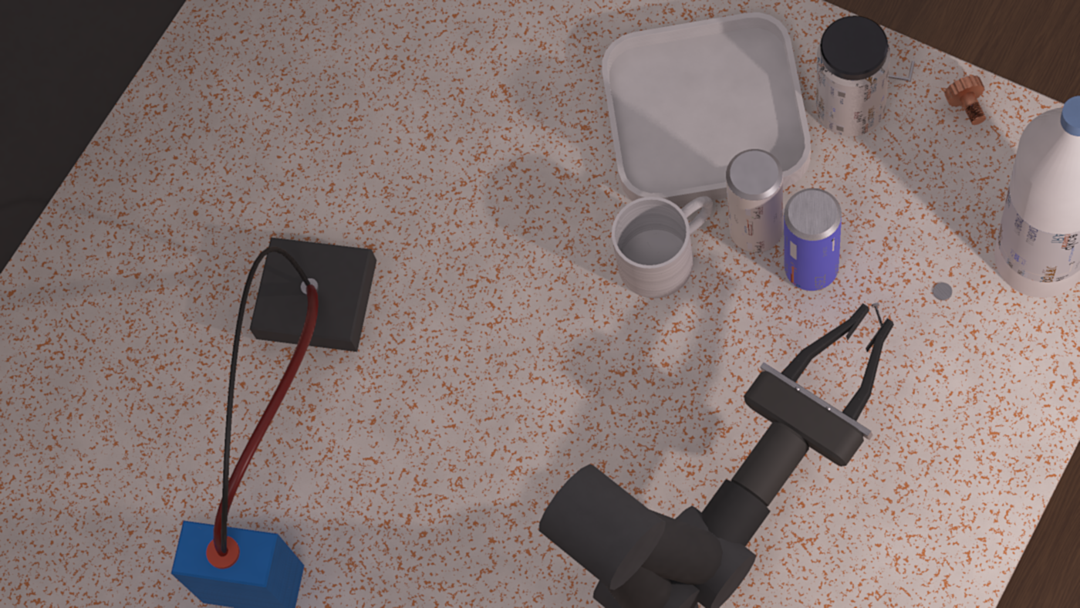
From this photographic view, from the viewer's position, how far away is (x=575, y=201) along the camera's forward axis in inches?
84.28

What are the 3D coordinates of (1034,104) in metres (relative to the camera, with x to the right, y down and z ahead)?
(0.494, -0.199, 2.124)

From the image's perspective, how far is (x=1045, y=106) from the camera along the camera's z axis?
2123 mm

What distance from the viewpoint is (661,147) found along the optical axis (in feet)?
7.050

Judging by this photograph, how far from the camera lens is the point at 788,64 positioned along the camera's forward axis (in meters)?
2.155

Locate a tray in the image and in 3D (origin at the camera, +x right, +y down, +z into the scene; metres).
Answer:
(703, 105), at (0.166, -0.202, 2.161)

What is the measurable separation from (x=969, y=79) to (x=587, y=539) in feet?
2.501

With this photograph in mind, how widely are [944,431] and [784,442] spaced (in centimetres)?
20.1

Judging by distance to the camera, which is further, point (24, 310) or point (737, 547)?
point (24, 310)

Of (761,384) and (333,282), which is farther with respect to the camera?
(333,282)

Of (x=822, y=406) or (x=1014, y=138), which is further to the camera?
(x=1014, y=138)

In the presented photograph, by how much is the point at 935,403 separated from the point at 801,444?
0.191 m

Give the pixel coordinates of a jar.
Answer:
(852, 76)

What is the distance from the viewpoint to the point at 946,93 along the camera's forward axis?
83.29 inches

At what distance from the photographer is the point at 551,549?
2011 mm

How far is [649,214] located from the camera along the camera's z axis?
2081 mm

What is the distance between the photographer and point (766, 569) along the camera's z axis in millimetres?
1982

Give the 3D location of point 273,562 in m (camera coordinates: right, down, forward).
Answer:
(-0.241, 0.234, 1.922)

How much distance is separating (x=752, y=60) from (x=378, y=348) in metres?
0.482
